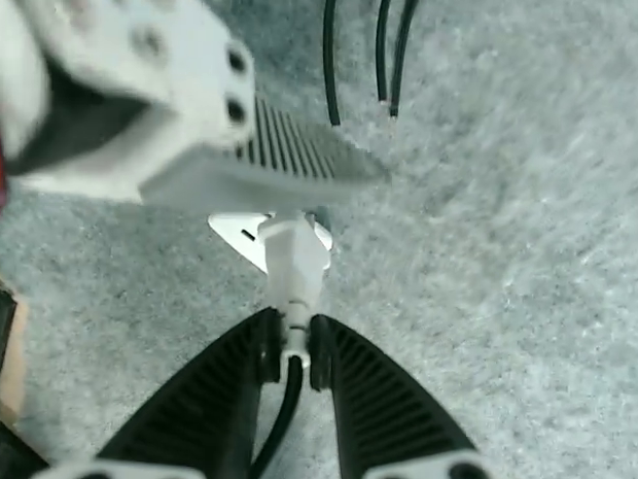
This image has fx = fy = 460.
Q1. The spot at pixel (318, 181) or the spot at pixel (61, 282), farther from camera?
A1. the spot at pixel (61, 282)

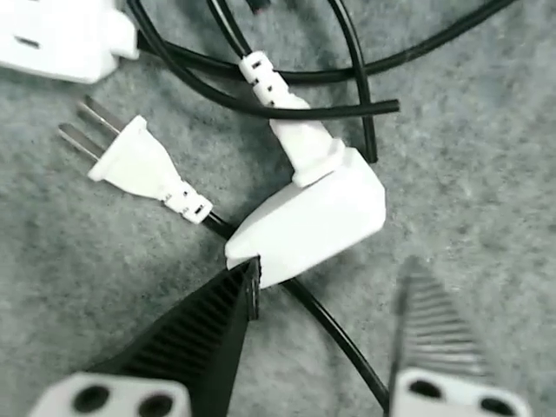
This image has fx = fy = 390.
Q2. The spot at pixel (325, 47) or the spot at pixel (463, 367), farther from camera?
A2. the spot at pixel (325, 47)

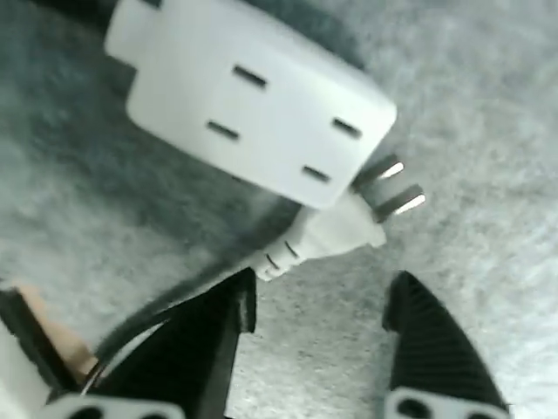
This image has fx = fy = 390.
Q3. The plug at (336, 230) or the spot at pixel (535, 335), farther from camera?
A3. the spot at pixel (535, 335)

